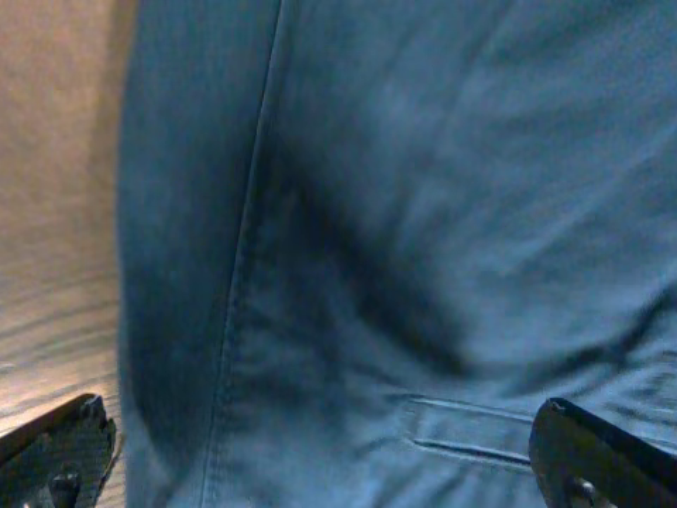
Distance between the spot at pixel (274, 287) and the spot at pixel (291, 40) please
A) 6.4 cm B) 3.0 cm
A)
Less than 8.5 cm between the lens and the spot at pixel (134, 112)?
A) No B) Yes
A)
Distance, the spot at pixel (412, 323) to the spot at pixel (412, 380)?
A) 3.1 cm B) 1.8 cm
B)
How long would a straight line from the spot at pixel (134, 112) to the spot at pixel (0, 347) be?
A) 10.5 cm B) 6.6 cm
B)
